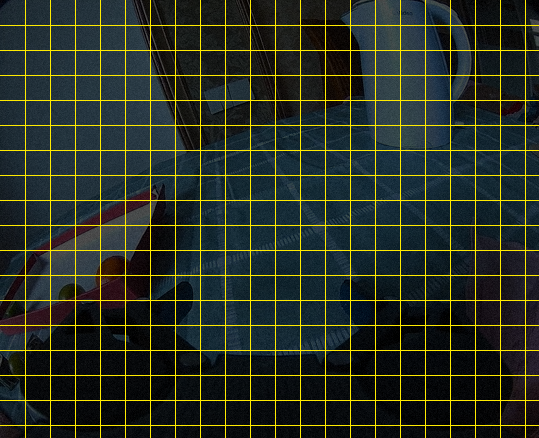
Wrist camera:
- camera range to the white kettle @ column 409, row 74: 0.25 m
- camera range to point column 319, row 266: 0.18 m
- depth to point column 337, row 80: 0.86 m
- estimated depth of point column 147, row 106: 0.75 m
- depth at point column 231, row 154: 0.48 m
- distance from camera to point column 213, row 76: 0.75 m
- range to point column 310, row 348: 0.13 m
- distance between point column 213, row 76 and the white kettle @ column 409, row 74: 0.70 m
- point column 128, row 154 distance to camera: 0.79 m
